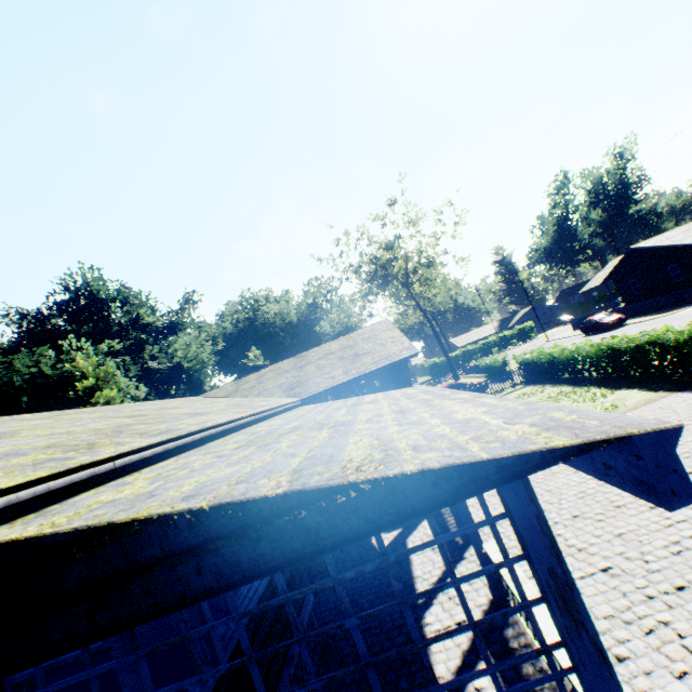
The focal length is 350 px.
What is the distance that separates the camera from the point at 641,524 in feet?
20.5

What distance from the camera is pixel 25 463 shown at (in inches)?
117

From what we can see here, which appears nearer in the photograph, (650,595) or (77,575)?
(77,575)

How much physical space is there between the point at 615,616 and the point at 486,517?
4.51m

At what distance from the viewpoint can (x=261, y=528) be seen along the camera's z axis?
1.83 m

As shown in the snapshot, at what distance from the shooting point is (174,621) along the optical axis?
7.48 meters

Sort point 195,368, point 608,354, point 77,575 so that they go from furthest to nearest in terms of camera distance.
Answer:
point 195,368
point 608,354
point 77,575

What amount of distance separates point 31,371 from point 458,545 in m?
39.6

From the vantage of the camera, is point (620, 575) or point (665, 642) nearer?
point (665, 642)

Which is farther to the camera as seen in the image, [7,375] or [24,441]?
[7,375]

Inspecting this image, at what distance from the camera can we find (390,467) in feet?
6.28

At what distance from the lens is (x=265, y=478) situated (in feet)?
7.27

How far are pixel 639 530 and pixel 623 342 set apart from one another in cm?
1150

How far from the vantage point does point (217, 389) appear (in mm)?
17516

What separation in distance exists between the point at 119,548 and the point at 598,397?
56.5 feet

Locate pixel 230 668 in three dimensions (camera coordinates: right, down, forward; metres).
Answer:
(-0.77, 2.15, 2.30)

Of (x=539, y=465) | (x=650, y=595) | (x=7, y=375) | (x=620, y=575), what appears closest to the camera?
(x=539, y=465)

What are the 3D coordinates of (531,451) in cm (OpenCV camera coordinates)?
(94, 54, 176)

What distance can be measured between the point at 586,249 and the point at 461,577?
318ft

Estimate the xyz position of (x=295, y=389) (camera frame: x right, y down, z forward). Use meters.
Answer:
(-1.88, 1.63, 12.91)

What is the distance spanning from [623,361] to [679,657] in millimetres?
15263

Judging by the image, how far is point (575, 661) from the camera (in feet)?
6.93

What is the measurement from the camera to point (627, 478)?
191 centimetres
